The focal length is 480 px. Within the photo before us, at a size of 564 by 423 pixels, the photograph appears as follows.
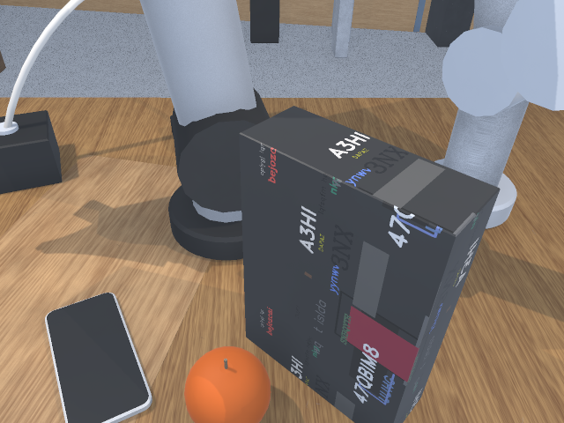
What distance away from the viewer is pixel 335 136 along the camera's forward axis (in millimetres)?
323

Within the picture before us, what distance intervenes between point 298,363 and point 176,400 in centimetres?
10.9

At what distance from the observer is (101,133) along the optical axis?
767 mm

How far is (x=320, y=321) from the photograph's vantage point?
36.3 centimetres

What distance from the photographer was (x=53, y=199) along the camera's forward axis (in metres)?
0.625

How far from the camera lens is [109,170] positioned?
0.683m

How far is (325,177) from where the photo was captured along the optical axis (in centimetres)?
28.8

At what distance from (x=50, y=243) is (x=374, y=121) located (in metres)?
0.541

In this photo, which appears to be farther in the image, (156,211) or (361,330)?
(156,211)

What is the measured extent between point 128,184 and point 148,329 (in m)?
0.258

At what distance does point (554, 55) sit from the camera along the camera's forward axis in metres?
0.340

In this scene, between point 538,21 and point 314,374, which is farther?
point 314,374

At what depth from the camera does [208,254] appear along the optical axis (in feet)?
1.759

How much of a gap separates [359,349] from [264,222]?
11.4 cm

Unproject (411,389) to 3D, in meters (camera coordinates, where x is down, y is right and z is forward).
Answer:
(0.131, 0.096, 0.356)

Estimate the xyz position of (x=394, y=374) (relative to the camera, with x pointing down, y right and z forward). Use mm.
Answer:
(112, 77, 332)

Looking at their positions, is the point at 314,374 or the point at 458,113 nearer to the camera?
the point at 314,374

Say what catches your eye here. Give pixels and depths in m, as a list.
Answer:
- phone (96,362): 0.425 m
- box (353,258): 0.305 m
